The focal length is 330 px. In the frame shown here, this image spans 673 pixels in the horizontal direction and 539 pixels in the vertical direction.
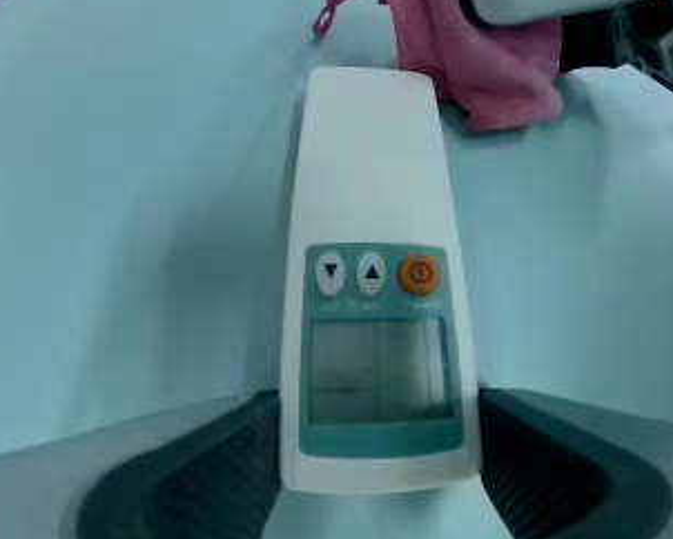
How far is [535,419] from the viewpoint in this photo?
65mm

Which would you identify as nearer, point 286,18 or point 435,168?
point 435,168

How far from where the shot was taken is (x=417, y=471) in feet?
0.26

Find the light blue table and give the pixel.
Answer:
(63, 183)

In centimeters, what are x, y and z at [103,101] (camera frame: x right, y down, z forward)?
(-13.0, -8.7, 15.5)

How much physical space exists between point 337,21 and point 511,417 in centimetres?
21.6

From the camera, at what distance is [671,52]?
96 millimetres

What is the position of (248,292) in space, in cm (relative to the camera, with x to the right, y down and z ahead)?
(-3.1, 0.8, 11.9)

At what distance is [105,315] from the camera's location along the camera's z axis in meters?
0.12

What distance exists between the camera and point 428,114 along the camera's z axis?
121mm

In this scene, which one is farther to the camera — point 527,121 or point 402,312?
point 527,121

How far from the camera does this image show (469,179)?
0.432 ft

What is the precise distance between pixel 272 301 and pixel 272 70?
0.12 meters

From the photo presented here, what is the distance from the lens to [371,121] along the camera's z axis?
0.393ft

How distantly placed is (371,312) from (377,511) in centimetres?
6.3

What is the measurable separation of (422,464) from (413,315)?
0.04m

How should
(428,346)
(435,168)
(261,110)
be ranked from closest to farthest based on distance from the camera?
(428,346) < (435,168) < (261,110)

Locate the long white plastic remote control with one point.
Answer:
[373,250]

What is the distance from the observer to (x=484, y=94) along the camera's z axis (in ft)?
0.40
